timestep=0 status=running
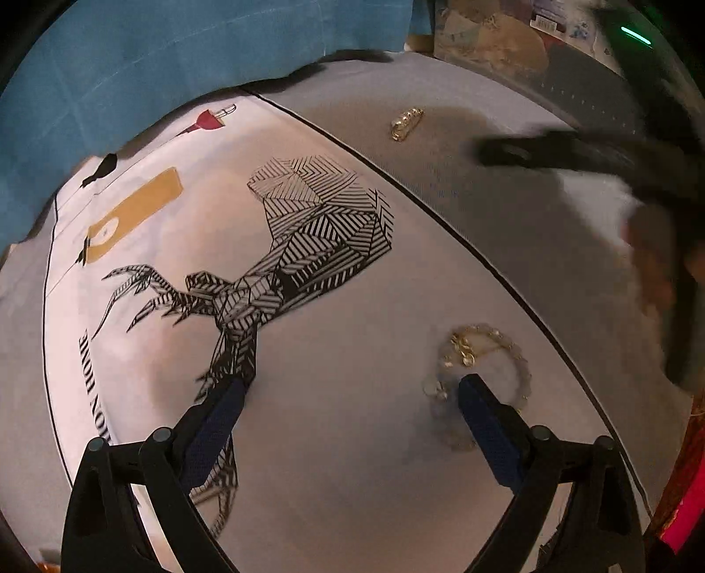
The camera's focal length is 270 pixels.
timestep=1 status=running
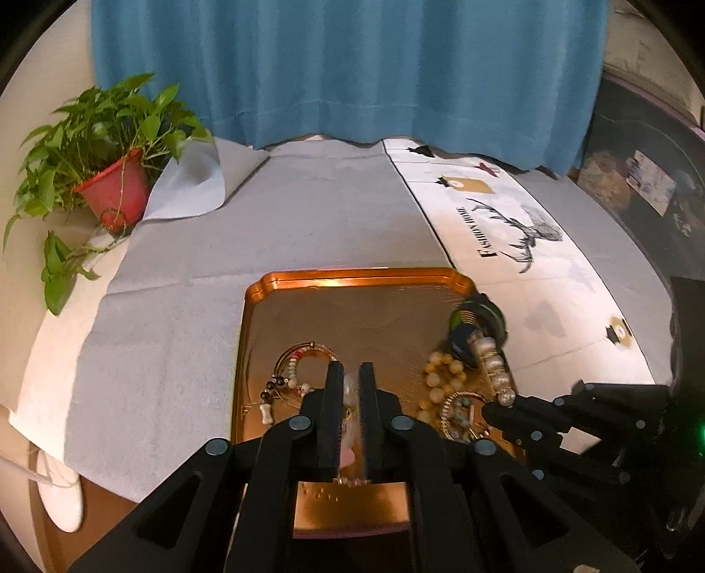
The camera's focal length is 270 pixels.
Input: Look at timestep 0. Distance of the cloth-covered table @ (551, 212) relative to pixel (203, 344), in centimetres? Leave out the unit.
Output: 25.4
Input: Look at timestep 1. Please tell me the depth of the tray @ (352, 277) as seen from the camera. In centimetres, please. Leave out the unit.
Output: 30.0
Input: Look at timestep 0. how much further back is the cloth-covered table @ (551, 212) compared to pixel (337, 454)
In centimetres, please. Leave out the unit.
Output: 6.2
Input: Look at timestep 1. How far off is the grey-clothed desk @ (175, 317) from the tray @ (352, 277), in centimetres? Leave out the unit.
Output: 21.2
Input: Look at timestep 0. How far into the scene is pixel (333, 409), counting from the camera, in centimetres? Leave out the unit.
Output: 11.0
